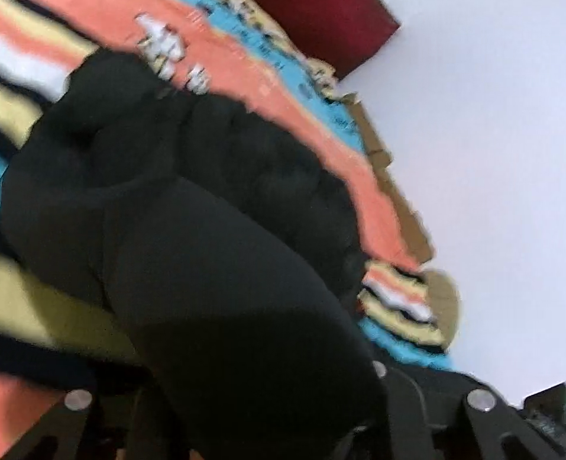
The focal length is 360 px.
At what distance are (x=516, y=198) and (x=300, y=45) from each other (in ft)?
4.027

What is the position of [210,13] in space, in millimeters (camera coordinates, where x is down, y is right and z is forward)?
(-678, -228, 981)

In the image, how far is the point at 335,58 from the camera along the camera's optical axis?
5.676 ft

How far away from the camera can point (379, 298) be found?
80.8 cm

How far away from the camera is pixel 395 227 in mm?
1168

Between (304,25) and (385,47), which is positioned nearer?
(304,25)

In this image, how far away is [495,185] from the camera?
3.478 feet

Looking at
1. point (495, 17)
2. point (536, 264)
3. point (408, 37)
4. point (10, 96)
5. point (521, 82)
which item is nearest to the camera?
point (10, 96)

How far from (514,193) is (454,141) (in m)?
0.343

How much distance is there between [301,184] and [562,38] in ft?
4.851

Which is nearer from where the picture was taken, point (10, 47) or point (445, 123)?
point (10, 47)

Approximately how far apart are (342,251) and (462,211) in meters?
0.942

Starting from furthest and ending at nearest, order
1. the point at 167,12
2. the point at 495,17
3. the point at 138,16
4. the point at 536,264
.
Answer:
the point at 495,17 > the point at 536,264 > the point at 167,12 > the point at 138,16

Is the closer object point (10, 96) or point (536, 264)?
point (10, 96)

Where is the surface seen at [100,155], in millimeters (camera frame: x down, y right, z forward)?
(-61, -155, 276)

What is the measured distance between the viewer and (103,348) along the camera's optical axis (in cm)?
23.2

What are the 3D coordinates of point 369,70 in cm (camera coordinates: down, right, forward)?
(-84.2, 46.4, 176.5)

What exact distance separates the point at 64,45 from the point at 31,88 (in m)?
0.109

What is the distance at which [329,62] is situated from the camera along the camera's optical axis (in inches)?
68.63

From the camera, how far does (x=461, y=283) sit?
3.385 feet

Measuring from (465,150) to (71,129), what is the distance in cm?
127.8

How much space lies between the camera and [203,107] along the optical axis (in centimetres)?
34.3

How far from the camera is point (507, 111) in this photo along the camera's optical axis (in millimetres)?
1108
